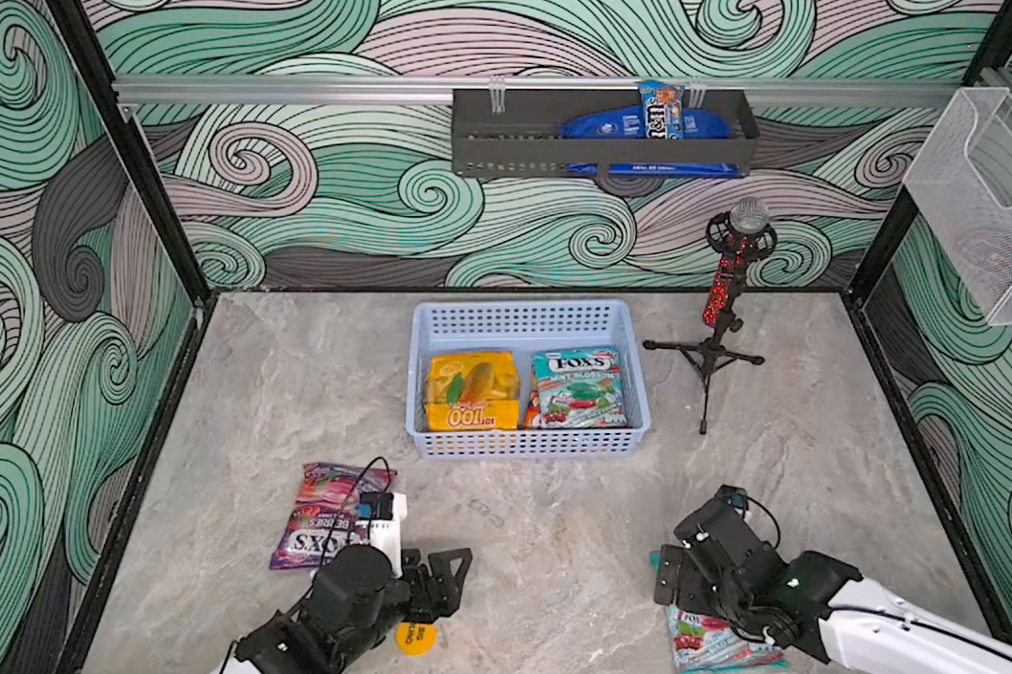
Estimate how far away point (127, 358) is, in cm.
104.9
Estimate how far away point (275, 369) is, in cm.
112.6
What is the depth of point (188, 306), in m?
1.261
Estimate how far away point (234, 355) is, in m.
1.150
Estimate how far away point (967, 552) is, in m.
0.979
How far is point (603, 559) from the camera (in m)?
0.920
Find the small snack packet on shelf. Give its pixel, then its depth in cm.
(663, 100), 92.9 cm
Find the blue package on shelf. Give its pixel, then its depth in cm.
(601, 123), 95.0 cm
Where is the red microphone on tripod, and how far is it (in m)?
(745, 230), 0.961 m
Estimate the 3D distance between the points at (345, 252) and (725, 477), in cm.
73.5
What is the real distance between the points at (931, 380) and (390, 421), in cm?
84.1
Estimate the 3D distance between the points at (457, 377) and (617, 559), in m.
0.342
